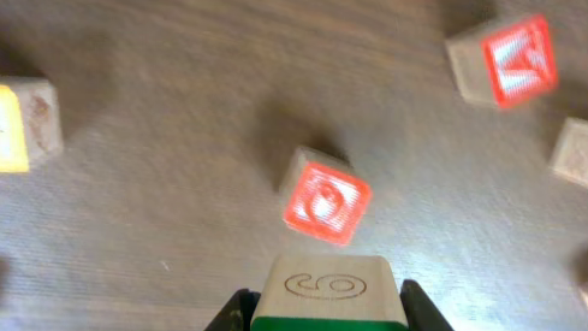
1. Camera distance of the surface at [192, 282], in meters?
The camera is 0.21 meters from the surface at [192, 282].
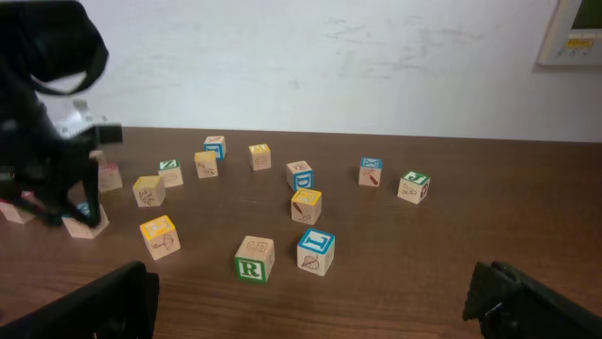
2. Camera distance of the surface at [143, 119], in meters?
The camera is 0.66 meters from the surface at [143, 119].
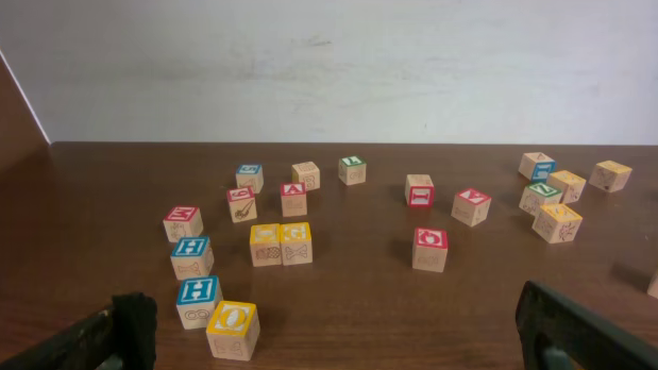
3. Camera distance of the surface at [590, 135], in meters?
The camera is 0.61 meters from the surface at [590, 135].
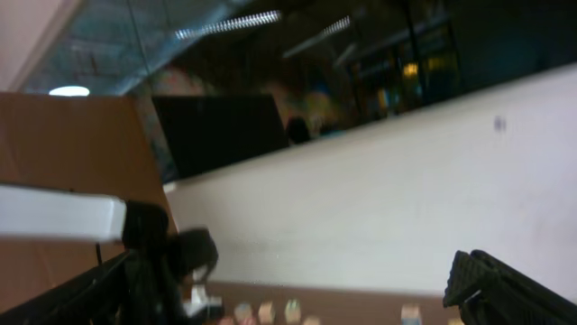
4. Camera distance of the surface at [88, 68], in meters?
The camera is 2.70 meters from the surface at [88, 68].
